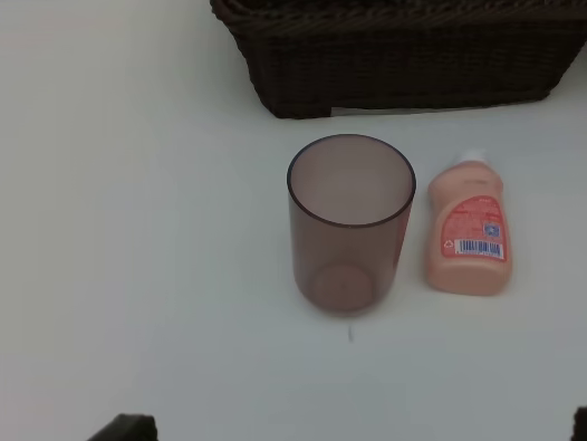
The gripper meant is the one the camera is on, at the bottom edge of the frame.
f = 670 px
hey which is nearer the gripper tips, the mauve cup at [350, 224] or the pink bottle at [468, 230]? -> mauve cup
